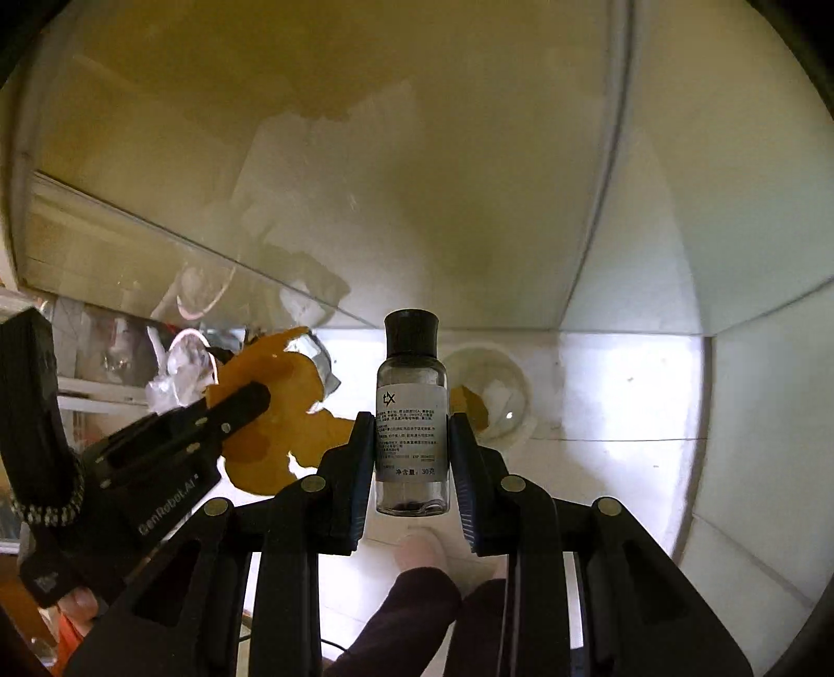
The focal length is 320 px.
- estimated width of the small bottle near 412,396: 0.026 metres
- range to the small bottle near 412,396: 0.110 metres
